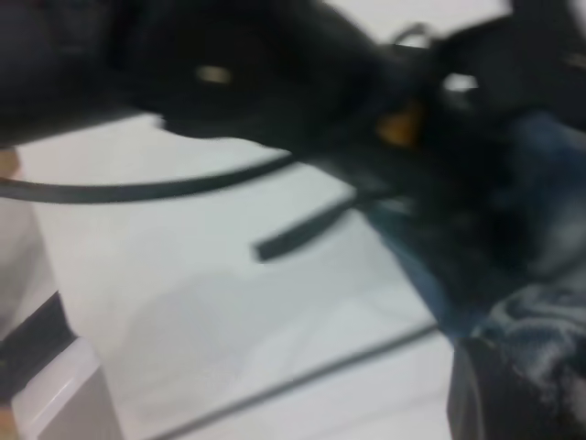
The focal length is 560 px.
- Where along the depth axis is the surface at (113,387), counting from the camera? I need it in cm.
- about 50.4 cm
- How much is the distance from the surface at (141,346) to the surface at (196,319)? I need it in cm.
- about 7.0 cm
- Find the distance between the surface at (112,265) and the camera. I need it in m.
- about 0.560 m
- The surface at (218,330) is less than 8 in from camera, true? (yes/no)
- no
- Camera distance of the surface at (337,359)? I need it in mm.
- about 374 mm
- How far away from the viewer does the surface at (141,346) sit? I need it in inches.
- about 19.6 in
